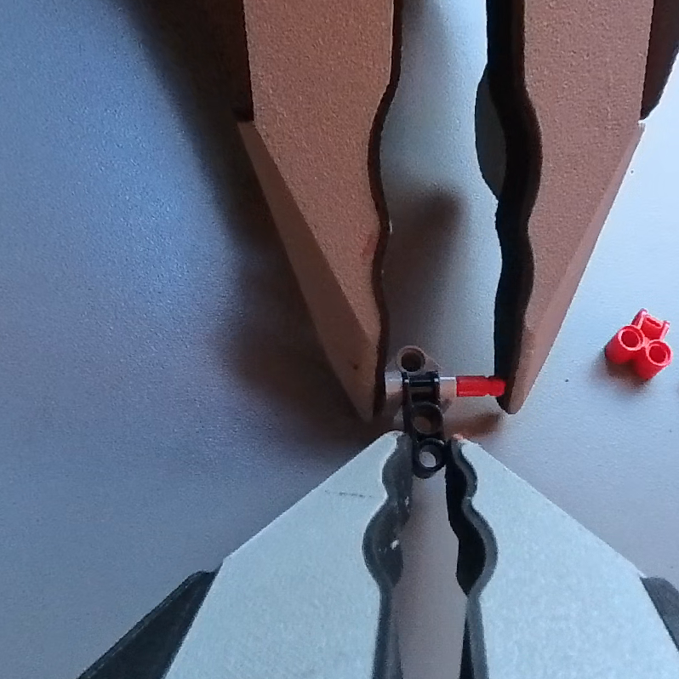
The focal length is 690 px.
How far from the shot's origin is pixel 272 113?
13.3 cm

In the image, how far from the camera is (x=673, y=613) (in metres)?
0.08

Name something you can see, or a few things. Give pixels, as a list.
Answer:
- black beam (425, 427)

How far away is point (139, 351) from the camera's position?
0.17 meters

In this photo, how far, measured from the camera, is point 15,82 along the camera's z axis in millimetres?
199

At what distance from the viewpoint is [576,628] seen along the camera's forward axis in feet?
0.25

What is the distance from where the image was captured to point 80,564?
14.4 cm
